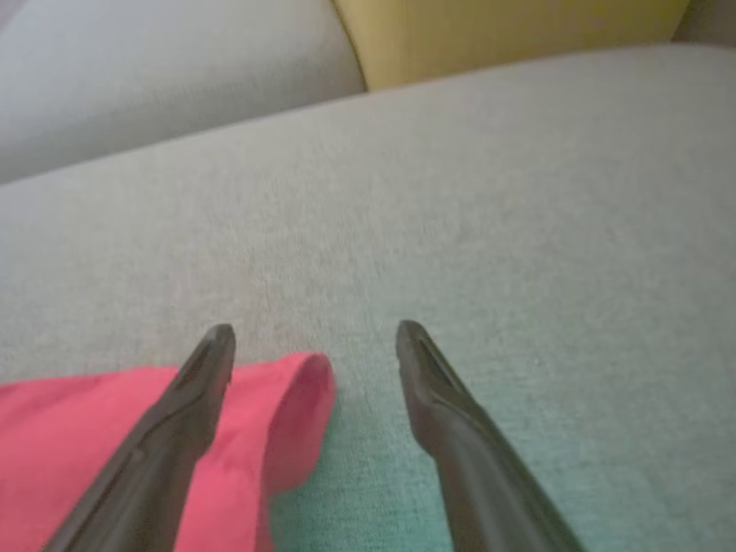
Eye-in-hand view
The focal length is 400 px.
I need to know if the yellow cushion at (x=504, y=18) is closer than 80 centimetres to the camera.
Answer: yes
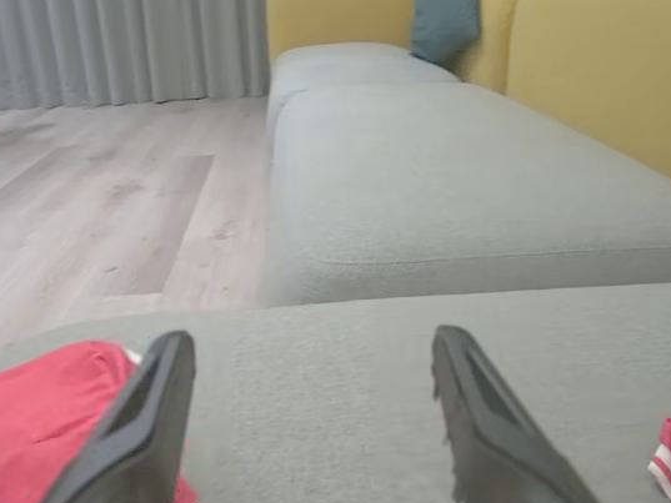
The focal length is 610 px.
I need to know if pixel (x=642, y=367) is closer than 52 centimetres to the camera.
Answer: yes
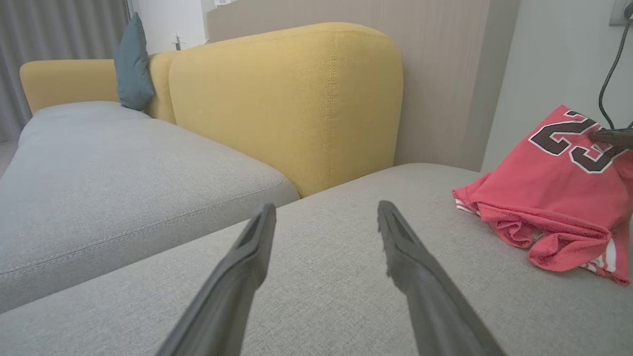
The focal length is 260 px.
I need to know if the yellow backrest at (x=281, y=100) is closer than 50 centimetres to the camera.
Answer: no
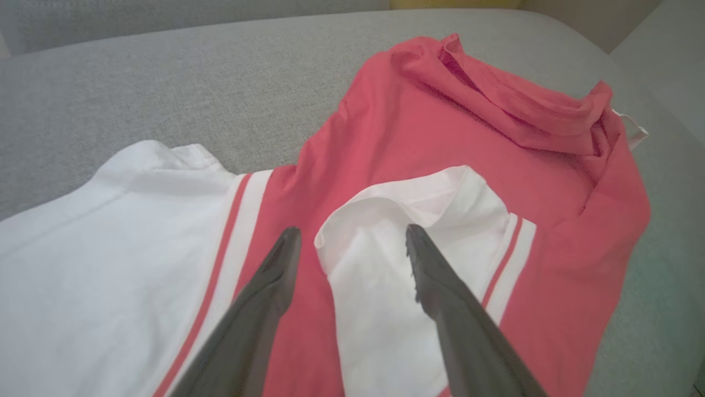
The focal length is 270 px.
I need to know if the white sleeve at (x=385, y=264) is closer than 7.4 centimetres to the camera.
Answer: no
